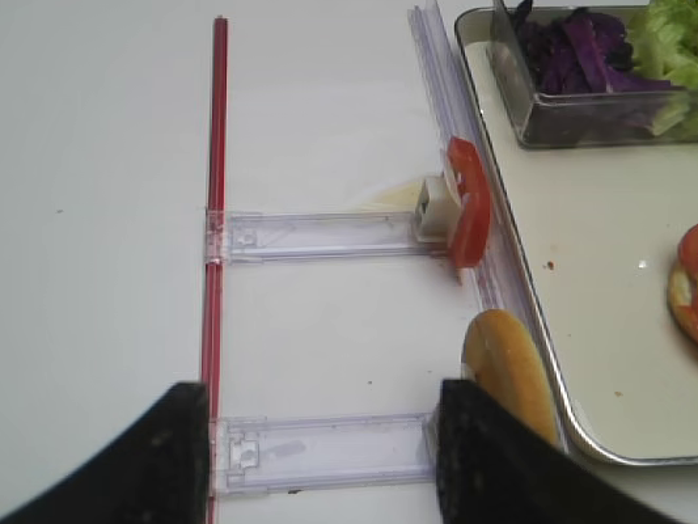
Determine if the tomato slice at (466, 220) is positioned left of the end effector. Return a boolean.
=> False
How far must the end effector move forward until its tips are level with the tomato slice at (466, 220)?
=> 0.245 meters
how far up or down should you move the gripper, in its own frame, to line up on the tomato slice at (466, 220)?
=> Down 0.032 meters
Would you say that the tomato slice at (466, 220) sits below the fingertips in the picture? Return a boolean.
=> False
